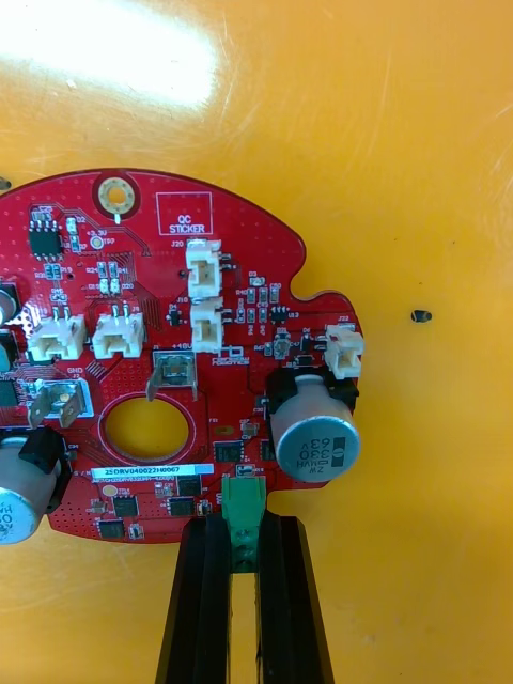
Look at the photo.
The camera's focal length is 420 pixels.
distance camera to the round red circuit board at [160, 321] - 7.9 cm
camera depth of point [188, 74] - 7.9 cm
point [220, 352] z distance from camera - 8.3 cm
